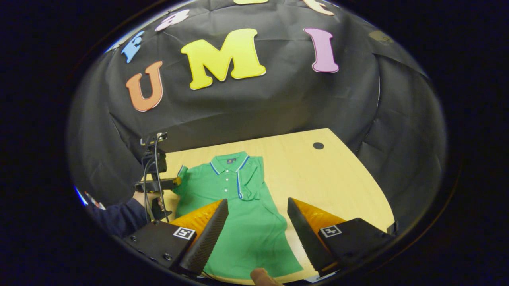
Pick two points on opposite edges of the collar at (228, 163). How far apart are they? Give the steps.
Actual size ~ 16.0 cm
Opposite edges: (212, 166), (247, 160)
Apparent size = sqrt((247 - 212)**2 + (166 - 160)**2) = 36 px
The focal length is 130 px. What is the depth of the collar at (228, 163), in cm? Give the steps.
Distance = focal length * actual size / apparent size = 130 * 16.0 / 36 = 57.8 cm
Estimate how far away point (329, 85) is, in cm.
48.5
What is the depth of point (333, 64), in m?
0.396
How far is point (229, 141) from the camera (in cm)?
69.1
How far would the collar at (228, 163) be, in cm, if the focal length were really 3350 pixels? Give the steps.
Distance = focal length * actual size / apparent size = 3350 * 16.0 / 36 = 1488.9 cm
